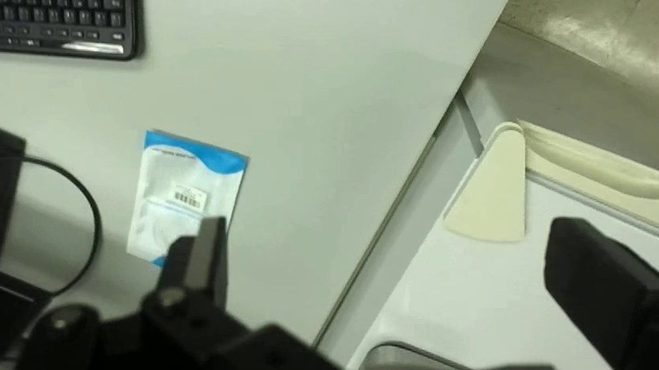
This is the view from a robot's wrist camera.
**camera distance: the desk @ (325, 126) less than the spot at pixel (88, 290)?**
Yes

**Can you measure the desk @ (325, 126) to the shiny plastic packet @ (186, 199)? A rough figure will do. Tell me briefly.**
I'd say 0.22 m.

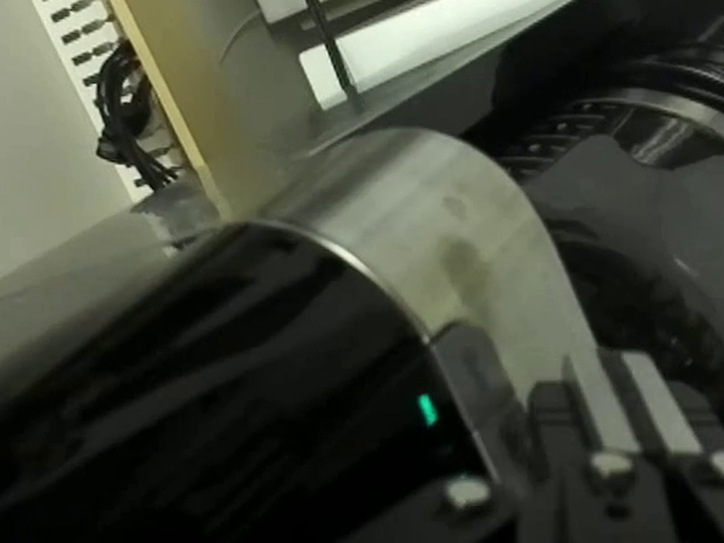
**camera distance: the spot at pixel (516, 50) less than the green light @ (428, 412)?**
No

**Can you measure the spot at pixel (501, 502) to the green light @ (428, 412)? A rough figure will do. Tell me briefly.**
I'd say 0.05 m.

